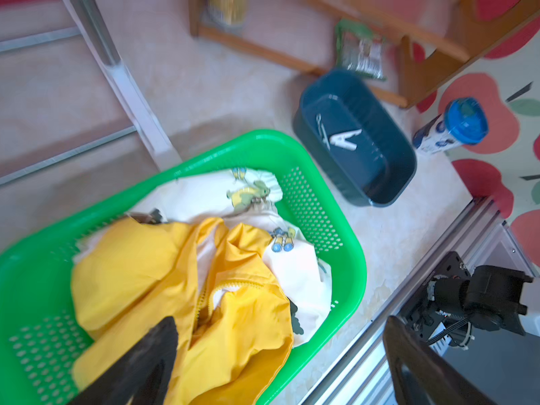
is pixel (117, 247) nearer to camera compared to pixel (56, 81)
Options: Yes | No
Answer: Yes
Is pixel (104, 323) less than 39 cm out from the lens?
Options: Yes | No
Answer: Yes
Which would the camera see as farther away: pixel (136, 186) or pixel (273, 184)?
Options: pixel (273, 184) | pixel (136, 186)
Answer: pixel (273, 184)
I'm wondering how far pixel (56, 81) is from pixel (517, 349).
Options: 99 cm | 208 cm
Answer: 99 cm
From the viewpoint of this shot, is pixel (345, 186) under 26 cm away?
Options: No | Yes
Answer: No
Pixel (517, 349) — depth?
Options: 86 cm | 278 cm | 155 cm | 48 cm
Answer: 48 cm
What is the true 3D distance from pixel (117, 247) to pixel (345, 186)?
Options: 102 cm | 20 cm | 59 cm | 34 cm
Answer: 34 cm
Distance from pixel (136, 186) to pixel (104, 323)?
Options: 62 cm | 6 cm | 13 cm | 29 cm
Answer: 13 cm
